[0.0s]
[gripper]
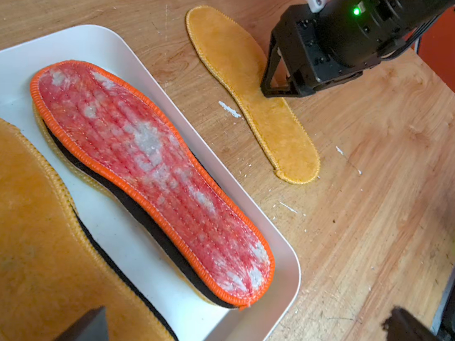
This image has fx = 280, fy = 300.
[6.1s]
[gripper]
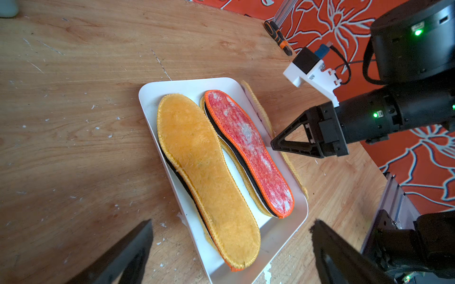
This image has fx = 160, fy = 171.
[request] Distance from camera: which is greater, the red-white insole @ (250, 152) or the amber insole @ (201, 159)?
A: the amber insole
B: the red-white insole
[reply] B
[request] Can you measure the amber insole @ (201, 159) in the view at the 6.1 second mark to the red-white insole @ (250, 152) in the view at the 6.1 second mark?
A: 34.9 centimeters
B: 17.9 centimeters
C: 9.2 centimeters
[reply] C
